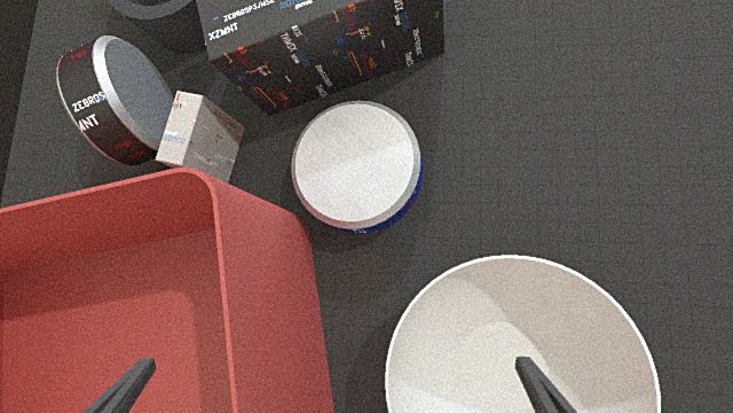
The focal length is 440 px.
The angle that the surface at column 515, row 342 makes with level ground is 0 deg.
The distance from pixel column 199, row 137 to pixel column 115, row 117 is 50 millimetres.
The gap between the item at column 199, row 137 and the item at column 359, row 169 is 57 millimetres.
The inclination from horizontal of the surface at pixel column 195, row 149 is 90 deg.
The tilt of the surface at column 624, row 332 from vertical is 12 deg.
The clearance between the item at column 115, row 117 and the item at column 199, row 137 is 15 millimetres.
